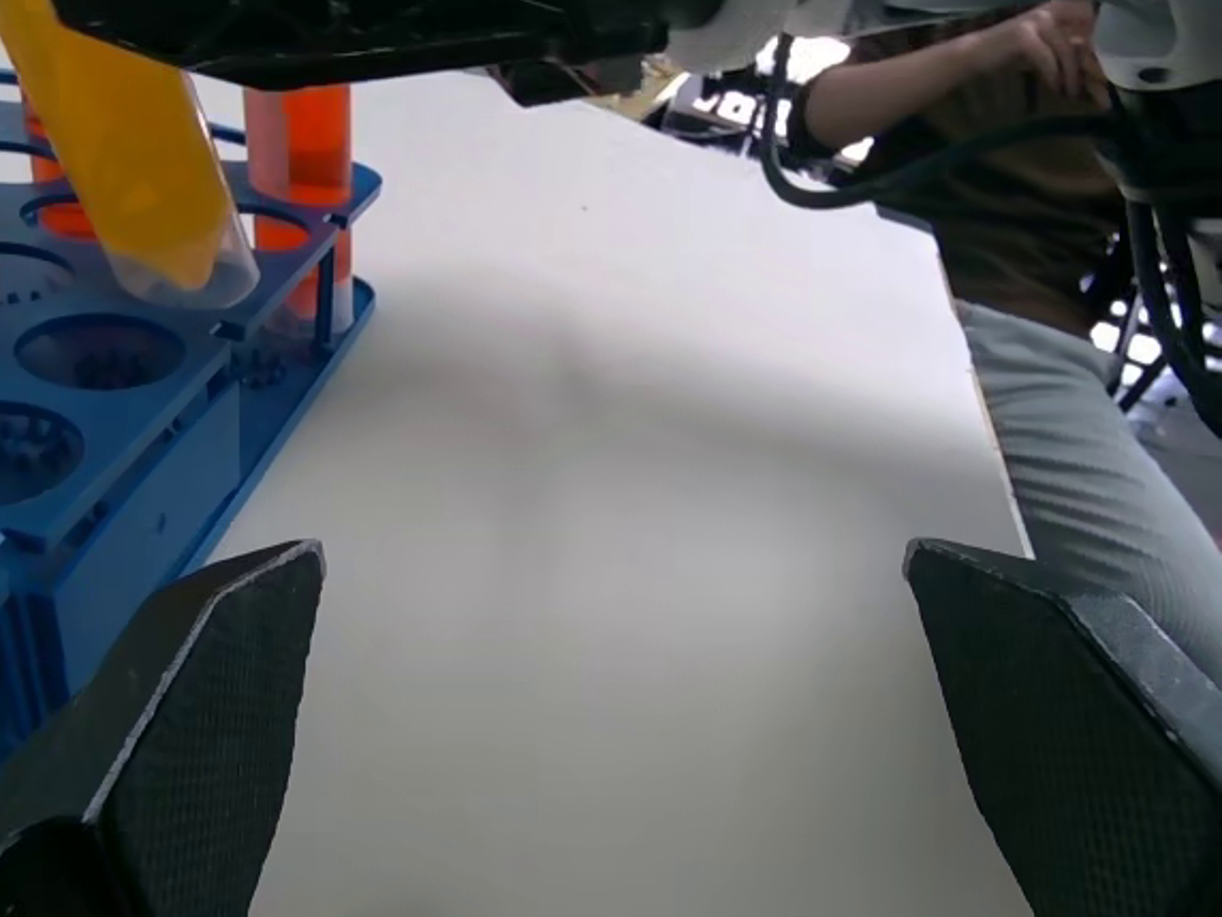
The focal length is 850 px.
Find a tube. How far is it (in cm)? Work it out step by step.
Pixel: (118, 114)
Opposite edges: (60, 162), (194, 94)
Span in the image = √((194 - 60)² + (162 - 94)²) = 150 px
True span ≈ 3.0 cm
Distance = focal length · true span / span in the image = 850 · 3.0 / 150 = 17.0 cm
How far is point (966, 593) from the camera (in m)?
0.086
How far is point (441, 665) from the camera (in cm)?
17.5
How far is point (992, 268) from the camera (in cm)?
94.5
